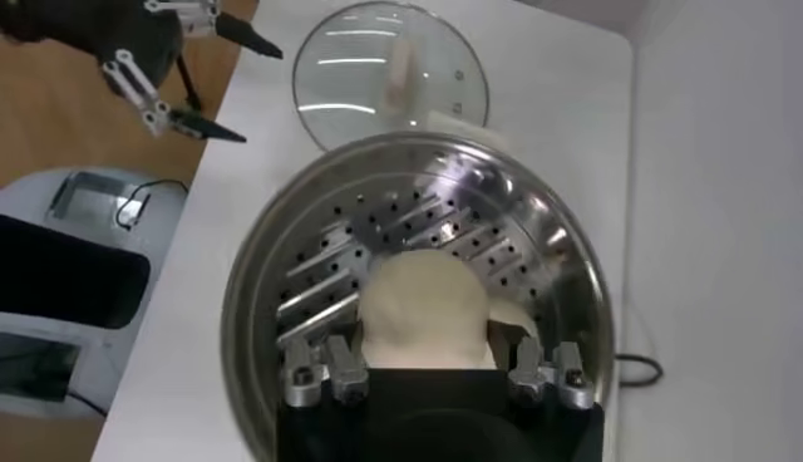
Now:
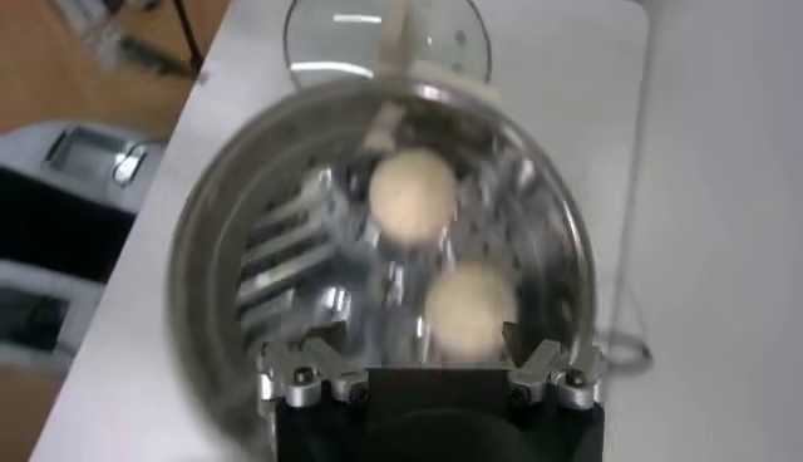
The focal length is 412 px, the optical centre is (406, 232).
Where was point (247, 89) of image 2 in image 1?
[259, 138]
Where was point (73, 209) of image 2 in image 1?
[81, 255]
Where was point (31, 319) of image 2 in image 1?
[37, 368]
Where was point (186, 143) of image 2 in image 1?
[203, 193]
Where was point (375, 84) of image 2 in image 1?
[395, 140]
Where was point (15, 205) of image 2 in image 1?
[26, 257]
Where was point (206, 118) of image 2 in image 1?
[221, 168]
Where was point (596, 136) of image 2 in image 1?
[592, 162]
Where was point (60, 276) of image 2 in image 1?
[68, 323]
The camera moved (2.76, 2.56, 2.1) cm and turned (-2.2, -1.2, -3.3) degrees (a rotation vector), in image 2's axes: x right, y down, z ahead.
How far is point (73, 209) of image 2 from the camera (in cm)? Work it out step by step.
Same point in image 1: (81, 255)
Lens distortion: small
Without the rotation = (81, 255) rotated by (2.2, 1.2, 3.3) degrees = (95, 221)
Parallax in x = 95 - 73 = 22 px
Pixels from centre = 95 - 406 = -311 px
Depth = (focal length * move right - pixels from centre * move ahead) / parallax = (412 * 2.76 - (-311) * 2.1) / 22 = (1137.12 - (-653.1)) / 22 = 1790.22 / 22 = 81.4 cm
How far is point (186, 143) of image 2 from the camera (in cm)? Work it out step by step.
Same point in image 1: (203, 193)
Lens distortion: small
Without the rotation = (203, 193) rotated by (2.2, 1.2, 3.3) degrees = (216, 166)
Parallax in x = 216 - 186 = 30 px
Pixels from centre = 216 - 406 = -190 px
Depth = (focal length * move right - pixels from centre * move ahead) / parallax = (412 * 2.76 - (-190) * 2.1) / 30 = (1137.12 - (-399)) / 30 = 1536.12 / 30 = 51.2 cm
